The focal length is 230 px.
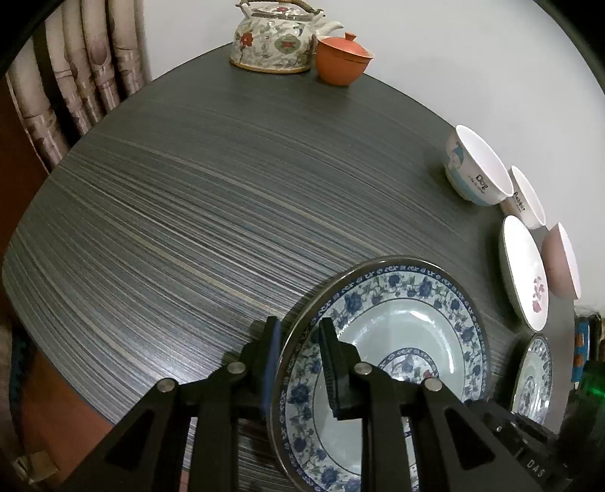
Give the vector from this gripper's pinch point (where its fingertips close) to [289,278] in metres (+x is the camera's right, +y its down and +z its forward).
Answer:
(-0.005, -0.022, 0.026)

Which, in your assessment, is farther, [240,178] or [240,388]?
[240,178]

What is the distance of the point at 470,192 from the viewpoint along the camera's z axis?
0.211 meters

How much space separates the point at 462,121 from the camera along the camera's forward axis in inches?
12.32

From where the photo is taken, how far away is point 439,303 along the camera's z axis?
16.1 cm

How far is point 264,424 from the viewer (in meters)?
0.118

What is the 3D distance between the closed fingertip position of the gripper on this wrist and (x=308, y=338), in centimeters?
1.2

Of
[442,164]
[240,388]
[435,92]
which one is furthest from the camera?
[435,92]

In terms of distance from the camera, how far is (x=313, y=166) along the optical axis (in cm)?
19.7

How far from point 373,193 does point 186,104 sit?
9.08 inches

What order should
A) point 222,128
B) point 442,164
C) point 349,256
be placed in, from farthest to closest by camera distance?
point 442,164
point 222,128
point 349,256

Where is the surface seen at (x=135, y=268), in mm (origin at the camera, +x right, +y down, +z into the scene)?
(-114, 6, 134)

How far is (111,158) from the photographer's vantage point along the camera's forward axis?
0.520 ft

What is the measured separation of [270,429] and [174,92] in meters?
0.351

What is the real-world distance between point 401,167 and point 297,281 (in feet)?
0.589

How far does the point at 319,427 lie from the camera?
0.377 feet

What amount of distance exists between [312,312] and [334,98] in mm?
281

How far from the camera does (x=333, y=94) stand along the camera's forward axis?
0.854 ft

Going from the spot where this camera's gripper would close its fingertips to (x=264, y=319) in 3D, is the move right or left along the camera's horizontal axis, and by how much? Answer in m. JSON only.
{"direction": "left", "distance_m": 0.021}

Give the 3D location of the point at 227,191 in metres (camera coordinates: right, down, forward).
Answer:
(-0.055, -0.053, 0.170)

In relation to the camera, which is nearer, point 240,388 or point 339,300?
point 240,388

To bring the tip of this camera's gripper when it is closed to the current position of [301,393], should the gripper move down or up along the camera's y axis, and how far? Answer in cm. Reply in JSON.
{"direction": "down", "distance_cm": 4.1}

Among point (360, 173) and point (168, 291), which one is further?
point (360, 173)

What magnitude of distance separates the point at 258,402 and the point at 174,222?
0.452ft

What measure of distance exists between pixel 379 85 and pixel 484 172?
26.9cm

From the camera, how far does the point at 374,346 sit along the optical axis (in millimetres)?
142

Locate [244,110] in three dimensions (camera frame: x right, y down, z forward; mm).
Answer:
(-58, -164, 211)
